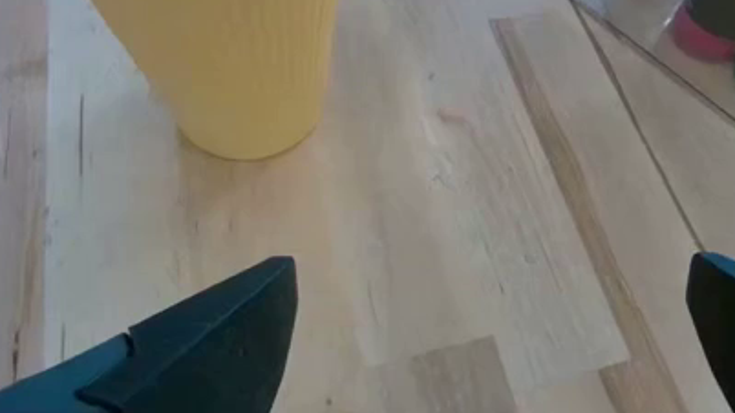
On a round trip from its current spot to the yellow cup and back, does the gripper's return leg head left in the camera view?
no

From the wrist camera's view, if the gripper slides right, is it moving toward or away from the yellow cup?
away from

